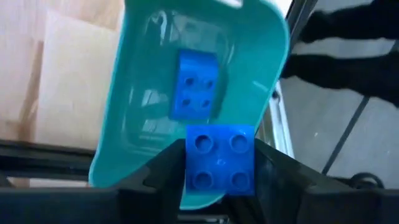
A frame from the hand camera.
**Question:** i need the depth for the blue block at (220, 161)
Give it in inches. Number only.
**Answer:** 3.5

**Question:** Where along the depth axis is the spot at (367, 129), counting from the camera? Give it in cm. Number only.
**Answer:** 119.6

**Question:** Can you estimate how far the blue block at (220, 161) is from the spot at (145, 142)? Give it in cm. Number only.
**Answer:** 12.0

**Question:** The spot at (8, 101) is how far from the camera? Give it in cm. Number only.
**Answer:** 15.3

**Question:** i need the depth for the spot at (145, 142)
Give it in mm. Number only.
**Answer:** 193

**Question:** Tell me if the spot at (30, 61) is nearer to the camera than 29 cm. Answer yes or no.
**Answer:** Yes.

